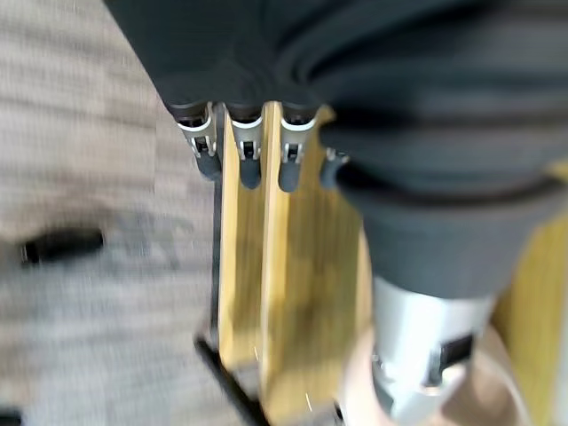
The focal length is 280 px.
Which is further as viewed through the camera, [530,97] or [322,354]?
[322,354]

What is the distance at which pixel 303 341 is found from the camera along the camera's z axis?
17.81 inches

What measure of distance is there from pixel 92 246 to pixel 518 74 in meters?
0.64

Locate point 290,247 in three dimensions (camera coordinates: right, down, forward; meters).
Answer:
(0.001, 0.026, 0.426)

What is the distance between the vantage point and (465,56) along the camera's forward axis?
4.1 cm

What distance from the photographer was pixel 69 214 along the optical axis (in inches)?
20.05

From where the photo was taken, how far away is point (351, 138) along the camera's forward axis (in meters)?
0.06

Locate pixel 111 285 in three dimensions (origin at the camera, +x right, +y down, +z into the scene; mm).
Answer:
(-357, 109, 555)

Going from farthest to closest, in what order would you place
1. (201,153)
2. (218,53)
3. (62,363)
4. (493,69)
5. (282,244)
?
(62,363) > (282,244) > (201,153) > (218,53) > (493,69)

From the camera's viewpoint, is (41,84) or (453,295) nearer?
(453,295)

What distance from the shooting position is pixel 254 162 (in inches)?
6.71

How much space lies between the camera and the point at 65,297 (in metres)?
0.51

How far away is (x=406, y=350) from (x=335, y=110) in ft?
0.22

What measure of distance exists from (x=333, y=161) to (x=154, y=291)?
0.59 m

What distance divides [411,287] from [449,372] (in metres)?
0.04

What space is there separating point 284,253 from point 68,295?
42.5cm

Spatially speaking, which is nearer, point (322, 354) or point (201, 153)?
point (201, 153)

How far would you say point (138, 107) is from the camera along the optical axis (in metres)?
0.55

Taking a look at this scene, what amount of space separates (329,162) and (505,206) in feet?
0.26

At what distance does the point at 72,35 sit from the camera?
1.611 ft

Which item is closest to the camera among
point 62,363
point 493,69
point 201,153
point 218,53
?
point 493,69

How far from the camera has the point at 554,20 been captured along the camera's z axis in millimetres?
37

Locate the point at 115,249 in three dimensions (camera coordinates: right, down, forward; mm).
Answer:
(-348, 38, 555)
